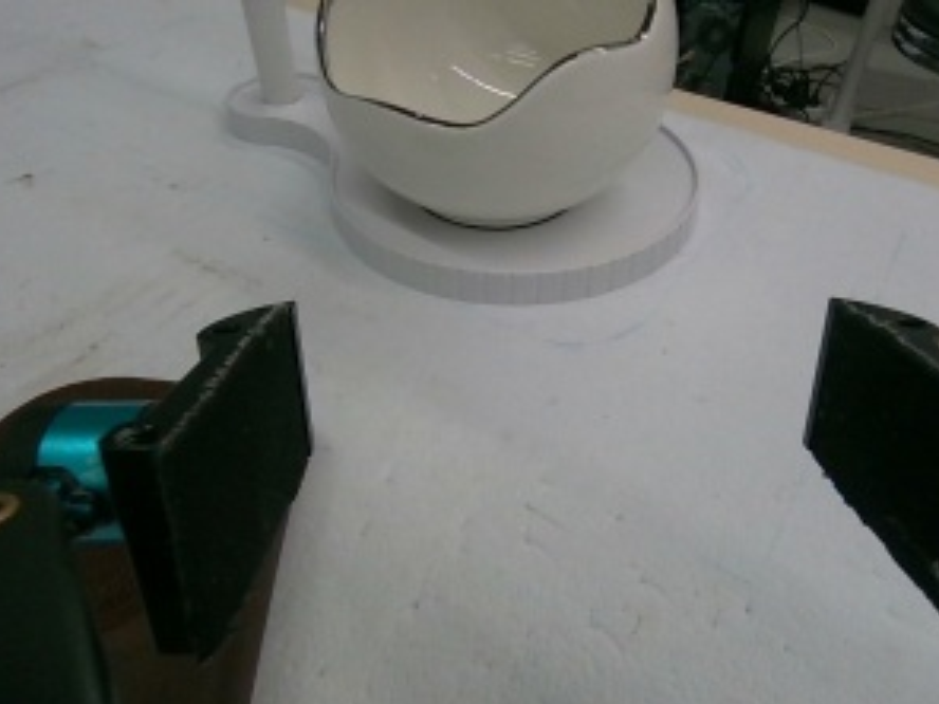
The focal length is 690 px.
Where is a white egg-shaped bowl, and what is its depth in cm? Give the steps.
Location: (534, 147)
Endpoints: (331, 114), (661, 114)
Span in pixels = 661 - 331 = 330 px
Real span ~ 11.8 cm
Distance = focal length * real span / span in pixels = 690 * 11.8 / 330 = 24.7 cm
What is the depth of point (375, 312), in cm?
26.2
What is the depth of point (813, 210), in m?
0.316
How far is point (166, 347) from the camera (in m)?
0.248
